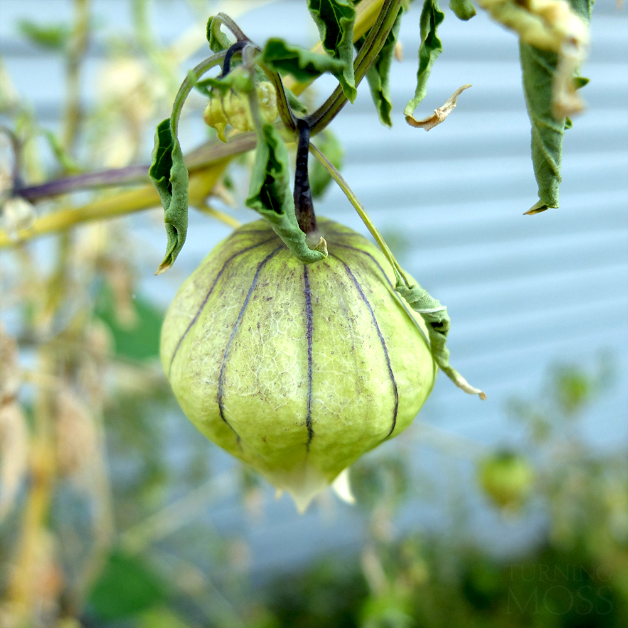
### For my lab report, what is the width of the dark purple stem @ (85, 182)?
0.3 centimetres

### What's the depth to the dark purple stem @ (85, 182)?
20.7 centimetres

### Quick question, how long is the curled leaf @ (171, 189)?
2.3 centimetres

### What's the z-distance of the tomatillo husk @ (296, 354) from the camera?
16.0 centimetres

